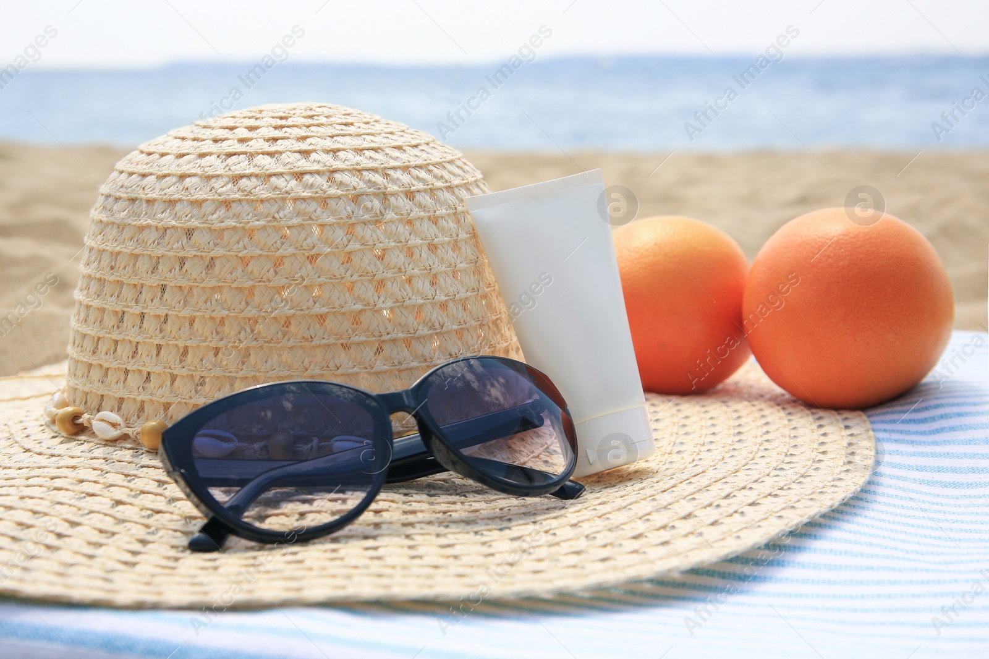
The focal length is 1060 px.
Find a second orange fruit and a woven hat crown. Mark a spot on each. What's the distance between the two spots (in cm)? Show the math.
Second orange fruit: pixel (682, 301), depth ≈ 51.7 cm
Woven hat crown: pixel (280, 262), depth ≈ 40.2 cm
Gap across the image ≈ 17.3 cm
Depth gap = 51.7 − 40.2 = 11.5 cm
Straight-line distance = √(gap across the image² + depth gap²) = √(17.3² + 11.5²) = 20.8 cm
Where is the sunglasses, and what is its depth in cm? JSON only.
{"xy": [360, 451], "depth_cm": 37.2}
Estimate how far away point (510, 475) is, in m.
0.384
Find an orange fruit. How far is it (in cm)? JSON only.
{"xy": [847, 309], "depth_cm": 48.0}
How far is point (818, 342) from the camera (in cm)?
48.7
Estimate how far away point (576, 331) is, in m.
0.414
